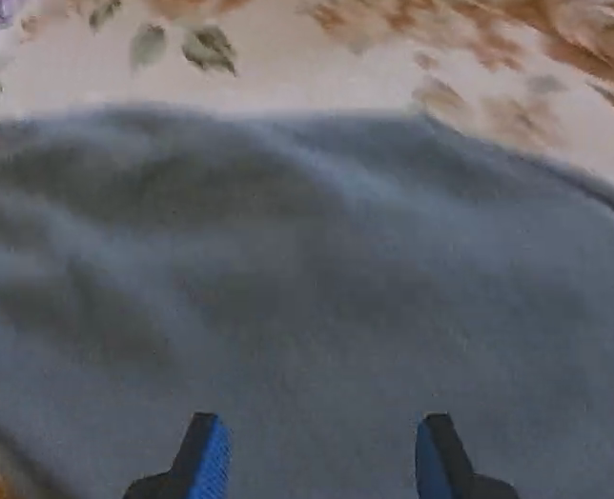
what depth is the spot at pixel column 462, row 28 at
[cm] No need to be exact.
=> 33 centimeters
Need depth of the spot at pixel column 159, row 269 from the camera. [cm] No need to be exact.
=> 26 centimeters
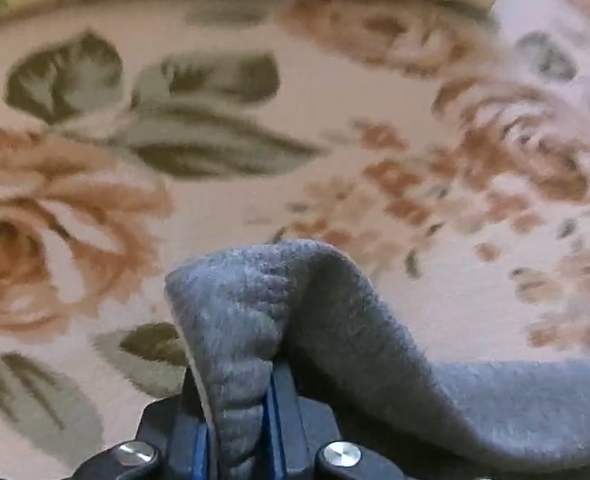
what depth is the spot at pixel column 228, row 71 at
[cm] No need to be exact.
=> 29 centimeters
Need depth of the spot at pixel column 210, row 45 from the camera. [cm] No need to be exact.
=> 30 centimeters
